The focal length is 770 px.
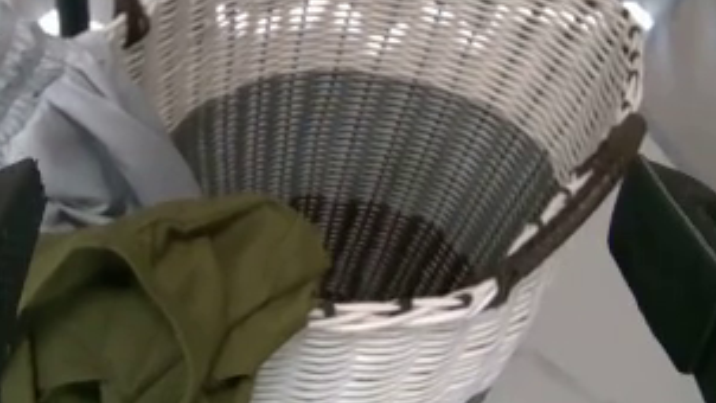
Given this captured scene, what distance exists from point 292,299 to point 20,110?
17.0cm

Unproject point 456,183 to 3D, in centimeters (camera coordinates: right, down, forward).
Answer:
(9.7, -1.8, 79.9)

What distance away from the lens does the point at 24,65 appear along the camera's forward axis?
36.4cm

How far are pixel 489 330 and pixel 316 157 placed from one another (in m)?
0.394

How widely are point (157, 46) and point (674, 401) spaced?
0.744 metres

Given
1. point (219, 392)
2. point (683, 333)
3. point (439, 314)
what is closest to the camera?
point (683, 333)

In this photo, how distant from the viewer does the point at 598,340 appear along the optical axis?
38.86 inches

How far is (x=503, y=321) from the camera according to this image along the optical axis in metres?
0.426

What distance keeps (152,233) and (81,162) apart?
0.421ft

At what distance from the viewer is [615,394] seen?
936mm

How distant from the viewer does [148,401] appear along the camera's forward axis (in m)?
0.299

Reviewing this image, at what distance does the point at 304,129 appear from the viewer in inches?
29.64

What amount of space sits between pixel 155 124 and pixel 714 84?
40.36 inches

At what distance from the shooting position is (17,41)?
362mm

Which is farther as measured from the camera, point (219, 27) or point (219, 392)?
point (219, 27)

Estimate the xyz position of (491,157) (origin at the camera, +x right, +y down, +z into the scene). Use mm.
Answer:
(127, -43, 766)

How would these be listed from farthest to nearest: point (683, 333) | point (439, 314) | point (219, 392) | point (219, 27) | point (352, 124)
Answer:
point (352, 124), point (219, 27), point (439, 314), point (219, 392), point (683, 333)

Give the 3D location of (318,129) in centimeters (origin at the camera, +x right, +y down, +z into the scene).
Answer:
(-4.1, -7.2, 75.9)

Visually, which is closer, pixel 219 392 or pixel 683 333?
pixel 683 333

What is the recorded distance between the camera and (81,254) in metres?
0.302

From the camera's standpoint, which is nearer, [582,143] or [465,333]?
[465,333]

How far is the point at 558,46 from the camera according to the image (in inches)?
27.40

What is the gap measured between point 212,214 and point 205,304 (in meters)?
0.038
